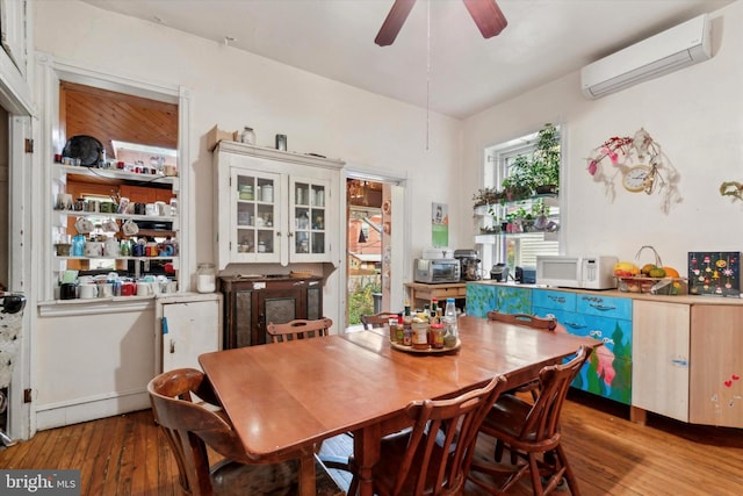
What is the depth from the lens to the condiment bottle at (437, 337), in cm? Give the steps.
Edge pixels: (436, 323), (437, 349)
Real size parallel to the image plane ≈ 12.7 cm
Size in the image = √((437 − 436)² + (349 − 323)²) = 26 px
Focal length ≈ 350 px
Distance = focal length × real size ÷ size in the image = 350 × 12.7 ÷ 26 = 171.0 cm
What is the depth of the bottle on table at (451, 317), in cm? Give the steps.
Edge pixels: (448, 298), (451, 335)
Real size parallel to the image plane ≈ 19.4 cm
Size in the image = √((451 − 448)² + (335 − 298)²) = 37 px
Distance = focal length × real size ÷ size in the image = 350 × 19.4 ÷ 37 = 183.5 cm
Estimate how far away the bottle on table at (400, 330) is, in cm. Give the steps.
Edge pixels: (400, 312), (400, 344)
Real size parallel to the image plane ≈ 16.3 cm
Size in the image = 344 − 312 = 32 px
Distance = focal length × real size ÷ size in the image = 350 × 16.3 ÷ 32 = 178.3 cm
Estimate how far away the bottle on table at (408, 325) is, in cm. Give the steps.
Edge pixels: (407, 298), (407, 344)
Real size parallel to the image plane ≈ 23.4 cm
Size in the image = 344 − 298 = 46 px
Distance = focal length × real size ÷ size in the image = 350 × 23.4 ÷ 46 = 178.0 cm
